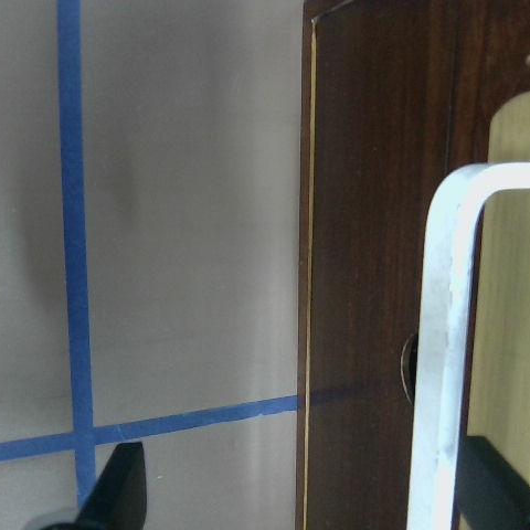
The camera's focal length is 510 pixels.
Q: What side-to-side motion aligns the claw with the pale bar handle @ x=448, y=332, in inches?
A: Compared with the fingertips, the pale bar handle @ x=448, y=332 sits off to the side by 1.7 inches right.
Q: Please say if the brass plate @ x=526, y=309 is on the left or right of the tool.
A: The side of the gripper that the brass plate @ x=526, y=309 is on is the right.
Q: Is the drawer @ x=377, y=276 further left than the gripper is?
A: No.
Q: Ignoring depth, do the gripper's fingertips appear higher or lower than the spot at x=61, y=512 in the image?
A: The gripper's fingertips are higher in the image.
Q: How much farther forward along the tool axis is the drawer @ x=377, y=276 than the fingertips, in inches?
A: To be level with the drawer @ x=377, y=276, the gripper must still advance 3.2 inches.
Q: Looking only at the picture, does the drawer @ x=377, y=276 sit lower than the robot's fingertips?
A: No.
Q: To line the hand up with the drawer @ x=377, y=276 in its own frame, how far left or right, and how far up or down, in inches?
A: The in-plane displacement from the gripper axis to the drawer @ x=377, y=276 amounts to 1.7 inches right and 1.7 inches up.
